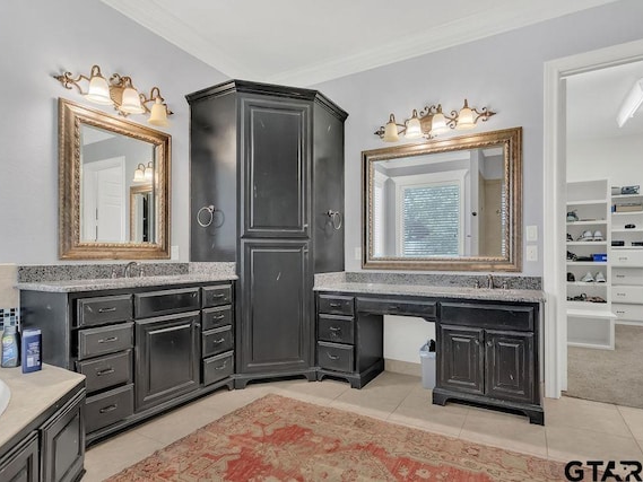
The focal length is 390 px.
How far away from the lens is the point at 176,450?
7.03 ft

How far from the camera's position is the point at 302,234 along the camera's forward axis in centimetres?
334

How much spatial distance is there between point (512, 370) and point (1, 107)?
3.57 metres

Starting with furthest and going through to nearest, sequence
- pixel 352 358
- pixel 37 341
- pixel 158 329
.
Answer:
1. pixel 352 358
2. pixel 158 329
3. pixel 37 341

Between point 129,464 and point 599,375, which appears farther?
point 599,375

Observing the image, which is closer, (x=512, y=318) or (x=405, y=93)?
(x=512, y=318)

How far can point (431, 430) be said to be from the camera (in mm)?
2435

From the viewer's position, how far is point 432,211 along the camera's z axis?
3454mm

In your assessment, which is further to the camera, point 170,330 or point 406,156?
point 406,156

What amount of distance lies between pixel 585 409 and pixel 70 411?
3209 mm

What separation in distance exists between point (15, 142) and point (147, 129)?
38.0 inches

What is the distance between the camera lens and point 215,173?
3.31m

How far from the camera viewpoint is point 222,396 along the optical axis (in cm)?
298

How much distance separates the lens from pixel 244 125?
3.20m

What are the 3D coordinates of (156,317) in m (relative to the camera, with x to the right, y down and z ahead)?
(-1.09, 0.51, 2.54)

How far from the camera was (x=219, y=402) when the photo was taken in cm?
287

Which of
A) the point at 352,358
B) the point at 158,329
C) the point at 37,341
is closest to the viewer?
the point at 37,341

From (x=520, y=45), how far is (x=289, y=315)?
2878 millimetres

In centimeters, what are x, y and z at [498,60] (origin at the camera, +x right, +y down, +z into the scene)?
(144, -147, 317)

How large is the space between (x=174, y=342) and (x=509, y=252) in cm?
263

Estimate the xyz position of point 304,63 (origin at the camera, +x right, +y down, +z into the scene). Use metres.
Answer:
(-0.18, -1.81, 3.95)

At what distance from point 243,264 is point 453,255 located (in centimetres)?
179

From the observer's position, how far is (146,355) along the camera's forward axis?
2474 mm
